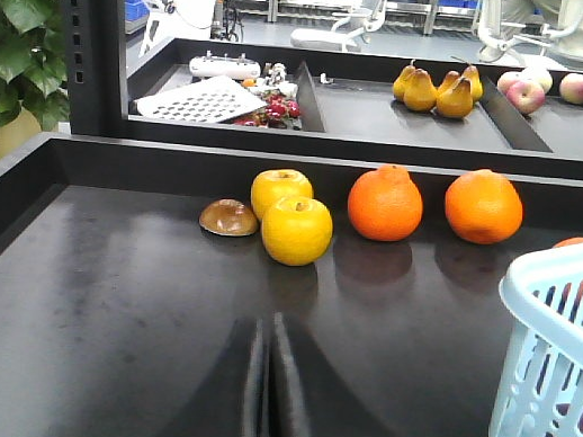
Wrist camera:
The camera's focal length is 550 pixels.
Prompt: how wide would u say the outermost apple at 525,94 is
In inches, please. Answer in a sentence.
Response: The estimated width of the outermost apple at 525,94 is 3.1 in.

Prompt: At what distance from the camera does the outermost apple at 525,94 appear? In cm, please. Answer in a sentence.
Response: In camera coordinates, the outermost apple at 525,94 has a depth of 130.8 cm.

